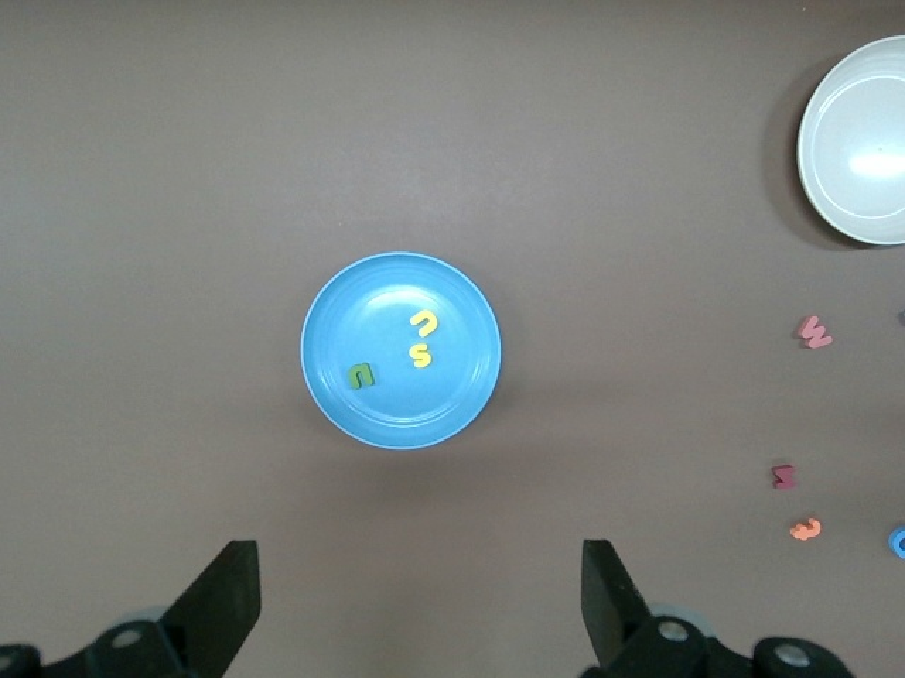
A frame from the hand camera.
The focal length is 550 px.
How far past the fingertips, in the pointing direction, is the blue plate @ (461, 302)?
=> 39.8 centimetres
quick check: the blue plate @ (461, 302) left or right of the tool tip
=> right
